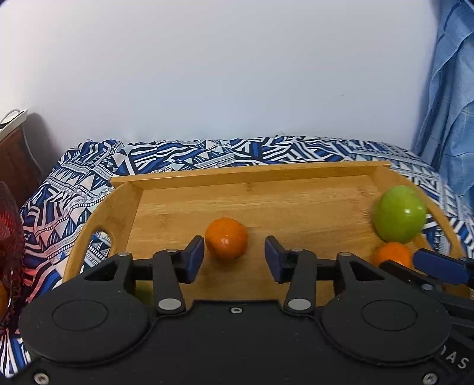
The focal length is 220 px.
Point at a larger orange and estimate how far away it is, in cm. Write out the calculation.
Position in the image: (226, 237)
Edge pixels: (226, 217), (226, 259)
Apparent span = 259 - 217 = 42 px
Actual span ≈ 3.4 cm
Depth = focal length × actual span / apparent span = 220 × 3.4 / 42 = 17.8 cm
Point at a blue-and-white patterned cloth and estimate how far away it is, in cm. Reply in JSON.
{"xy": [55, 214], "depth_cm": 23.9}
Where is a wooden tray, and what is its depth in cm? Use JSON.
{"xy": [316, 207], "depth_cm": 22.1}
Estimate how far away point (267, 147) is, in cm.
36.3
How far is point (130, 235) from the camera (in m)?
0.20
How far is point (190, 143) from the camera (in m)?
0.38
